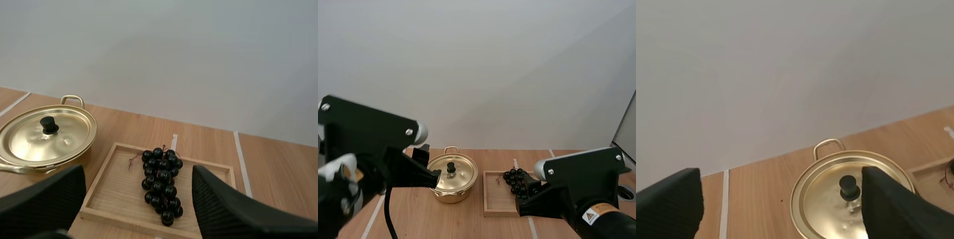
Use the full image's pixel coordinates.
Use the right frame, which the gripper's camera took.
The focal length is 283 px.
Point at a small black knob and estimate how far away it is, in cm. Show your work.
Pixel: (849, 186)
Endpoints: (848, 175), (851, 201)
Size in the image = sqrt((851 - 848)**2 + (201 - 175)**2) = 26 px
Actual size ~ 3.5 cm
Distance = focal length * actual size / size in the image = 283 * 3.5 / 26 = 38.1 cm
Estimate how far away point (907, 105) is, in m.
0.579
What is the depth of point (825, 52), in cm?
48.1
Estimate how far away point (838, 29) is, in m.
0.462
